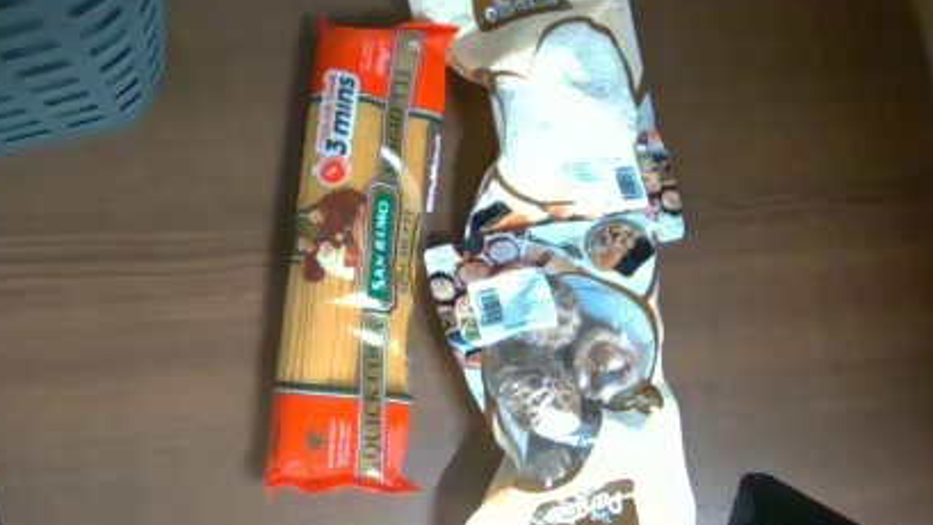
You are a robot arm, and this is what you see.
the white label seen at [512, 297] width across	5 centimeters.
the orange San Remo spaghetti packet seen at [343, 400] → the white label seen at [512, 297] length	12 centimeters.
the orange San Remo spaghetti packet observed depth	43 centimeters.
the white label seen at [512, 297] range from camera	47 centimeters.
